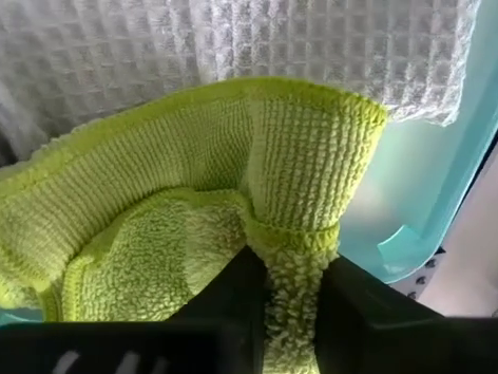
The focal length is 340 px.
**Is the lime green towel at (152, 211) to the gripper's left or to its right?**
left

